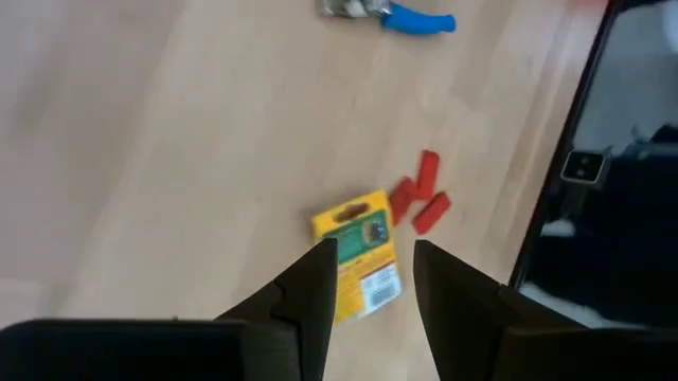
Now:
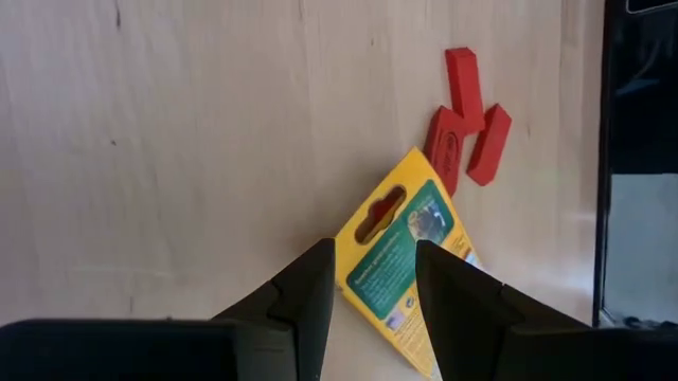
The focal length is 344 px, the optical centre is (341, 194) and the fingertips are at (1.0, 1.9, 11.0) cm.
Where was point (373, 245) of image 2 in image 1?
[341, 225]
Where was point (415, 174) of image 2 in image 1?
[377, 201]
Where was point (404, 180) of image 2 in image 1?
[370, 201]
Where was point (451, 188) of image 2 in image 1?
[396, 222]
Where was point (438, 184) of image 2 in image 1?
[387, 214]
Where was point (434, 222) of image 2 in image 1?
[376, 232]
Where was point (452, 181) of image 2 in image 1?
[397, 218]
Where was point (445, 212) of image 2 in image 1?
[384, 230]
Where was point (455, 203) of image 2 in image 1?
[394, 231]
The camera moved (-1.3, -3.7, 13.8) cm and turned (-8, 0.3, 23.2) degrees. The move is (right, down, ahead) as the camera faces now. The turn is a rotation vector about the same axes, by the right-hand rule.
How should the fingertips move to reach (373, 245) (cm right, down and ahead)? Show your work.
Match in image 1: (341, 225)
Lens distortion: small
Corrected for the turn = (341, 225) rotated by (8, -0.3, -23.2) degrees = (342, 176)
Parallax in y = 176 − 245 = -69 px
Pixels from centre = 176 − 194 = -18 px
Depth = (focal length × move down − pixels from centre × move ahead) ÷ parallax = (344 × (-3.7) − (-18) × 13.8) ÷ (-69) = (-1272.8 − (-248.4)) ÷ (-69) = -1024.4 ÷ (-69) = 14.8 cm
Right of the camera = (x − centre x) × depth ÷ focal length = (373 − 341) × 14.8 ÷ 344 = 1.4 cm
Down from the camera = (y − centre y) × depth ÷ focal length = (245 − 194) × 14.8 ÷ 344 = 2.2 cm
Offset = (right, down, depth) − fingertips = (1.4, 2.2, 14.8) − (1.0, 1.9, 11.0) = (0.4, 0.3, 3.8) cm
Would closing now pinch that exact spot? no
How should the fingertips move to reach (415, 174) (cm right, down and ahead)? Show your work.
Match in image 1: (377, 201)
Lens distortion: small
Corrected for the turn = (377, 201) rotated by (8, -0.3, -23.2) degrees = (366, 140)
Parallax in x = 366 − 415 = -49 px
Pixels from centre = 366 − 341 = 25 px
Depth = (focal length × move right − pixels from centre × move ahead) ÷ parallax = (344 × (-1.3) − 25 × 13.8) ÷ (-49) = (-447.2 − 345) ÷ (-49) = -792.2 ÷ (-49) = 16.2 cm
Right of the camera = (x − centre x) × depth ÷ focal length = (415 − 341) × 16.2 ÷ 344 = 3.5 cm
Down from the camera = (y − centre y) × depth ÷ focal length = (174 − 194) × 16.2 ÷ 344 = -0.9 cm
Offset = (right, down, depth) − fingertips = (3.5, -0.9, 16.2) − (1.0, 1.9, 11.0) = (2.5, -2.8, 5.2) cm
Would closing now pinch that exact spot? no
